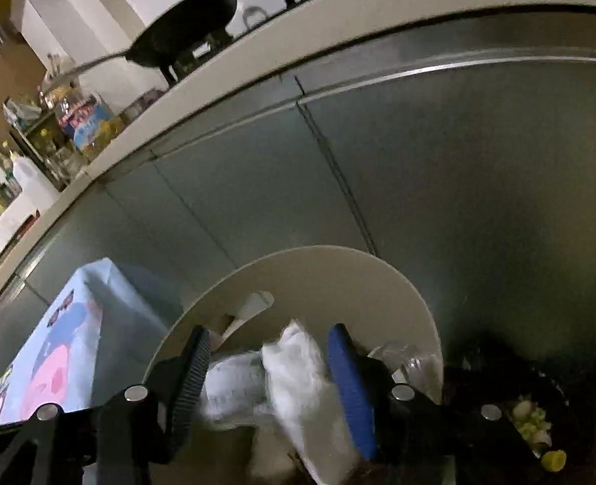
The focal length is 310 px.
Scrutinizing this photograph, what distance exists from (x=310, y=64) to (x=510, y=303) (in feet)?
1.16

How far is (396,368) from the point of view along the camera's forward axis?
0.576 feet

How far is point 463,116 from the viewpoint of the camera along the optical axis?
0.21 metres

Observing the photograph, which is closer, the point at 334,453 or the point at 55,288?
the point at 334,453

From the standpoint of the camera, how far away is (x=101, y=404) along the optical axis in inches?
7.09

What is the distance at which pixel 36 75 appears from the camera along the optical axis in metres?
0.91

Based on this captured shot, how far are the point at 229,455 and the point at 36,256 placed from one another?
2.647ft

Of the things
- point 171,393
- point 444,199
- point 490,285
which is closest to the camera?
point 171,393

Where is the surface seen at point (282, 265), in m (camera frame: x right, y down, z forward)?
(-0.012, 0.018, 0.244)

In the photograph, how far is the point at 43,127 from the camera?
0.87 m

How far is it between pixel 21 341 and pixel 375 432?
3.175 feet

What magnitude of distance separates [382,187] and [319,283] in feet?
0.45

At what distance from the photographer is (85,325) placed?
25.7cm

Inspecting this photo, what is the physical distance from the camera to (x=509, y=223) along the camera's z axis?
25.0cm

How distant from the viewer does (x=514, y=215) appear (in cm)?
24.2

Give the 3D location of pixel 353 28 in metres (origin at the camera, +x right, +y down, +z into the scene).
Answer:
(0.046, -0.159, 0.189)

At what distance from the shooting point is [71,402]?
17.6 centimetres

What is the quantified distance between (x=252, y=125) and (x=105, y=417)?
1.102 feet

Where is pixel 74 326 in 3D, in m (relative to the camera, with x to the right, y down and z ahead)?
(-0.240, 0.089, 0.261)

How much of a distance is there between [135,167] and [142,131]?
6.95 inches

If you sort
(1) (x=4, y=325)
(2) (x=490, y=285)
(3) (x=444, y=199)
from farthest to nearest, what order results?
(1) (x=4, y=325)
(2) (x=490, y=285)
(3) (x=444, y=199)

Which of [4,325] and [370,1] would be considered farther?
[4,325]

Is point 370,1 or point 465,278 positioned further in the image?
point 465,278
